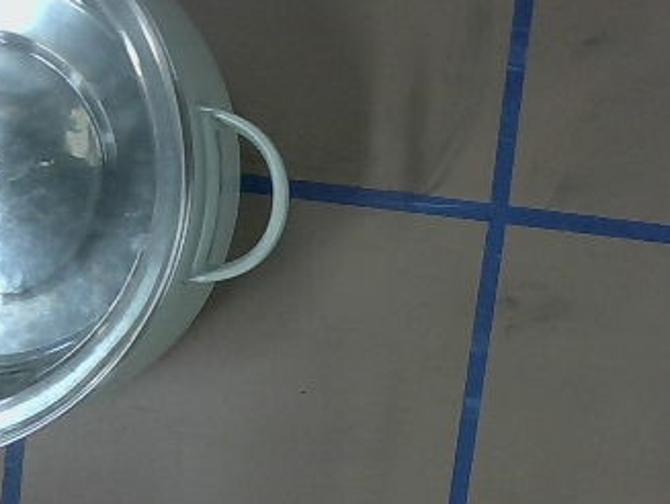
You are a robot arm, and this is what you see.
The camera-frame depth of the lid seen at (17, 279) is 0.439 m.
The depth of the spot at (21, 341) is 0.430 m.
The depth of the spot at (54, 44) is 0.430 m.
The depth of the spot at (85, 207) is 0.446 m.
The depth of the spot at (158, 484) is 0.518 m.
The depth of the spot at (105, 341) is 0.391 m.
